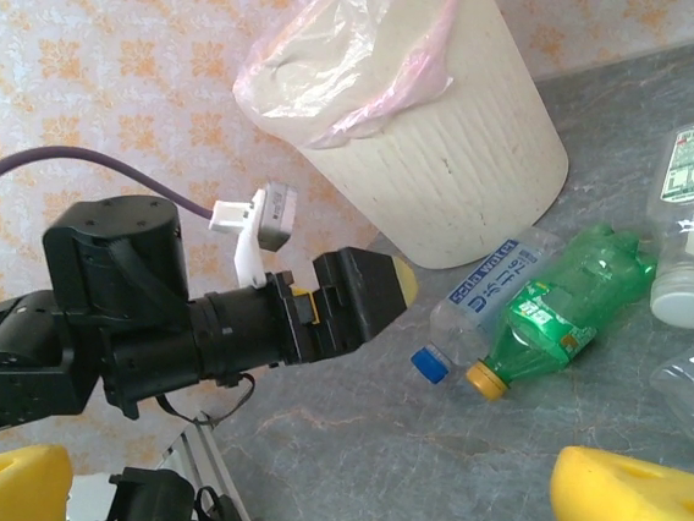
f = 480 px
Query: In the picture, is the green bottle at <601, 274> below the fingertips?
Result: No.
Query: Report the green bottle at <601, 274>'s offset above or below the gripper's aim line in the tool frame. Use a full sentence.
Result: The TCP, moving up or down in the end effector's frame to center on the green bottle at <601, 274>, needs to go 6.6 centimeters down.
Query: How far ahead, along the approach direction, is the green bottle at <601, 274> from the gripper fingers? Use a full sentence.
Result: The approach depth from the fingertips to the green bottle at <601, 274> is about 24.0 centimeters.
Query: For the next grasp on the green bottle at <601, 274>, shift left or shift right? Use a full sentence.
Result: With respect to the fingers, the green bottle at <601, 274> is located on the right.
